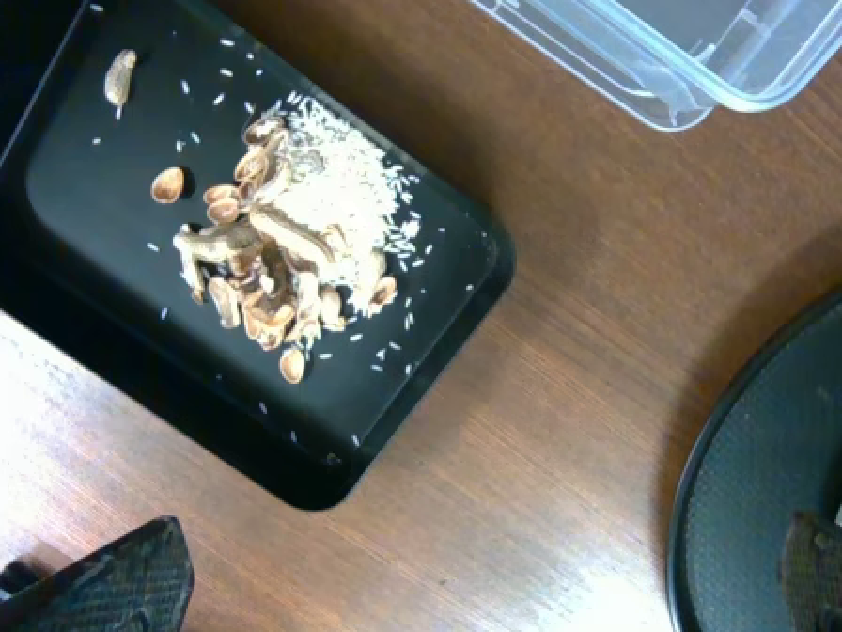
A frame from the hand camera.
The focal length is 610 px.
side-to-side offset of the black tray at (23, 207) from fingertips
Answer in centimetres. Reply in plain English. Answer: Measured left/right from the fingertips, the black tray at (23, 207) sits 25.9 centimetres left.
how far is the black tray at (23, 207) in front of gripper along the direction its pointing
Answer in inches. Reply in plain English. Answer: Measured along the approach axis, the fingertips are short of the black tray at (23, 207) by 10.2 inches.
